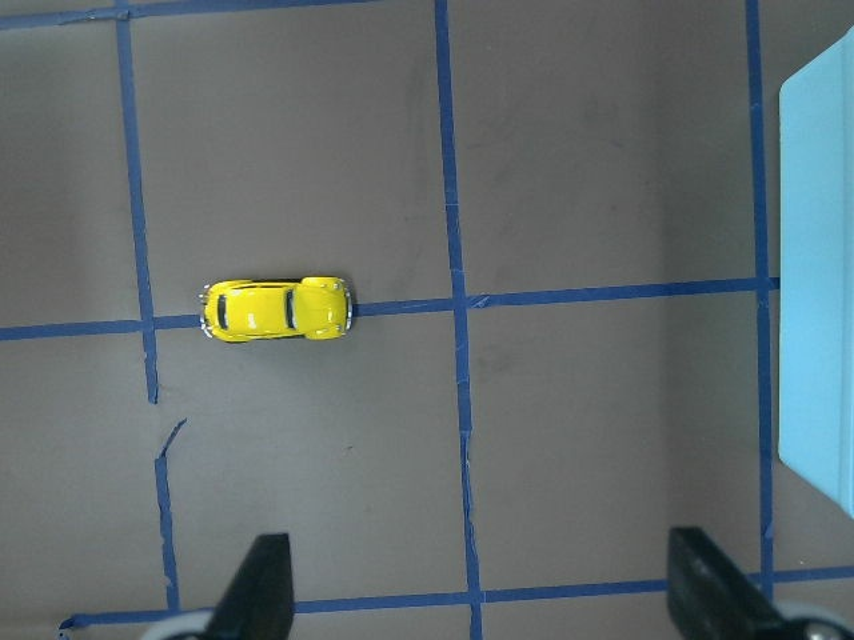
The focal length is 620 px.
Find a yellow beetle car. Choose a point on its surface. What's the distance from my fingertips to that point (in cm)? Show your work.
Where the fingertips would meet: pixel (476, 547), depth: about 16.0 cm
Yellow beetle car: pixel (312, 307), depth: about 44.7 cm
Ahead = object depth - fingertip depth = 44.7 - 16.0 = 28.7 cm
Right of the fingertips: about -9.9 cm
Down from the fingertips: about -6.6 cm
Total distance = sqrt(ahead^2 + right^2 + down^2) = sqrt(28.7^2 + (-9.9)^2 + (-6.6)^2) = 31.1 cm
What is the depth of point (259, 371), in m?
0.489
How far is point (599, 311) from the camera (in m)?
0.485
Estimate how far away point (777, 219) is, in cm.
47.7
